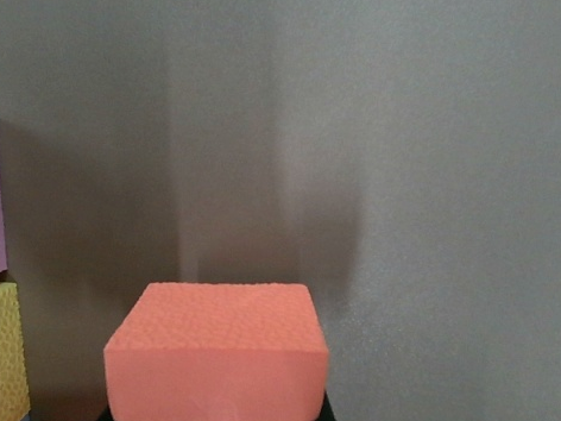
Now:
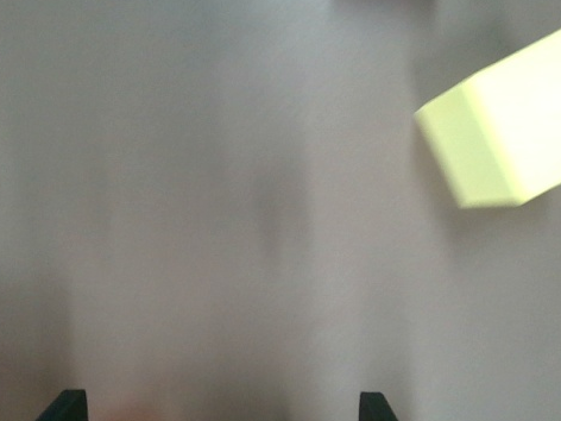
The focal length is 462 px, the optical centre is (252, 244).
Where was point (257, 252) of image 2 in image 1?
[477, 1]
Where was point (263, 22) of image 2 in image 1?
out of view
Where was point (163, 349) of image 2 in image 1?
[307, 158]
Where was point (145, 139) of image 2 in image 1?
out of view
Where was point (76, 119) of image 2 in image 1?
out of view
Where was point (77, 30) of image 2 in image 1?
out of view
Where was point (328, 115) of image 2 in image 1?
out of view
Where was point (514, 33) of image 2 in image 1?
out of view
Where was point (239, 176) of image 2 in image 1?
out of view
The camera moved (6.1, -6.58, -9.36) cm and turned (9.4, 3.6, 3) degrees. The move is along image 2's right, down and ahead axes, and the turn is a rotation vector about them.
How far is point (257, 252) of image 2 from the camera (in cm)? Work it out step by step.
In image 1: (477, 1)
Lens distortion: small
Without the rotation = (477, 1) rotated by (-9.4, -3.6, -3) degrees = (418, 86)
Disparity in y = 86 - 252 = -166 px
Pixels from centre = 86 - 244 = -158 px
Depth = (focal length · move down - pixels from centre · move ahead) / disparity = (462 · (-6.58) - (-158) · (-9.36)) / (-166) = (-3039.96 - 1478.88) / (-166) = -4518.84 / (-166) = 27.2 cm
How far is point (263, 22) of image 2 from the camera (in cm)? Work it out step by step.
In image 1: out of view, so can't triangulate
Depth by eye ≈ 26.3 cm
